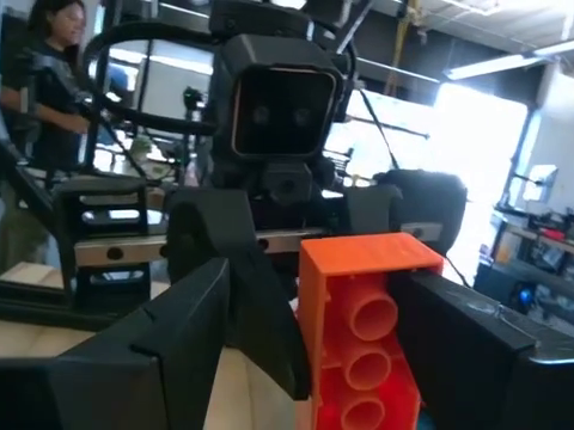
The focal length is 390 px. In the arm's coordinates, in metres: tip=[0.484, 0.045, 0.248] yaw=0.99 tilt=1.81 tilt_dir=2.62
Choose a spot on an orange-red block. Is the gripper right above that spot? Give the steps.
Orange-red block: pixel (367, 399)
Where the gripper would land: (307, 324)
Gap right in the picture ≈ 0.017 m
Gap up in the picture ≈ -0.014 m
Picture right, in the arm's axes = (cos(yaw), sin(yaw)) = (cos(0.99), sin(0.99)) = (0.549, 0.836)
Picture up, in the arm's axes = (-sin(yaw), cos(yaw)) = (-0.836, 0.549)
Move = gap right × picture right + gap up × picture up = 0.017 × (0.549, 0.836) + (-0.014) × (-0.836, 0.549) = (0.021, 0.007) m
Target = tip + move = (0.484, 0.045) + (0.021, 0.007) = (0.505, 0.052) m
Length of the move = √(0.021² + 0.007²) = 0.022 m
Lined up (within 0.02 m)? 0.022 ≥ 0.02, so no
